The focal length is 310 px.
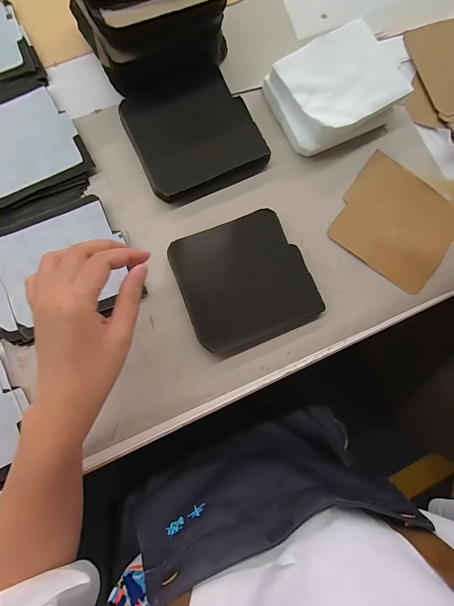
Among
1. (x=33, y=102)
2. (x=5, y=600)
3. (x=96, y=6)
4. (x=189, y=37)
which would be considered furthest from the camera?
(x=33, y=102)

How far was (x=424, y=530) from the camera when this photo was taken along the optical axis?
249mm

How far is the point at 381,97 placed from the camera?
0.347 metres

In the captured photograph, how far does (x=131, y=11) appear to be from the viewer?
0.291 meters

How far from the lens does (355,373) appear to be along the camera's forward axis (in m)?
1.219

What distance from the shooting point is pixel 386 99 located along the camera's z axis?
0.347 meters

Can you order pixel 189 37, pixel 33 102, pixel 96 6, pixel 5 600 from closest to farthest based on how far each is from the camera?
pixel 5 600 < pixel 96 6 < pixel 189 37 < pixel 33 102

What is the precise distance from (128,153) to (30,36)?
195 mm

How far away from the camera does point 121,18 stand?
0.949ft

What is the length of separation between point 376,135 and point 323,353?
0.926 feet

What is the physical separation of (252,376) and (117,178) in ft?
0.901

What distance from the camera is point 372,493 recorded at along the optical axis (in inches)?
11.51

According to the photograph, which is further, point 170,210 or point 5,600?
point 170,210

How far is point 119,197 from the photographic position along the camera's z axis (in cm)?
36.0

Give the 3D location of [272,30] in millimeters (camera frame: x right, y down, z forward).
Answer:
(60, -354, 402)

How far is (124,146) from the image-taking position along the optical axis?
36.3cm

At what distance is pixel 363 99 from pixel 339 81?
0.034 metres

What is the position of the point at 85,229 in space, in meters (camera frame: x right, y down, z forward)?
(-0.159, -0.083, 0.346)

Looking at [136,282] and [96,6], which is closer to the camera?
[136,282]

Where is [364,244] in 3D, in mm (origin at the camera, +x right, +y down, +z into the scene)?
(159, -68, 358)

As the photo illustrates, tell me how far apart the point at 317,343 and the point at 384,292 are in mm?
98

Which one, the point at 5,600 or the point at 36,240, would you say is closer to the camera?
the point at 5,600

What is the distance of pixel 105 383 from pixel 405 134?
1.444ft
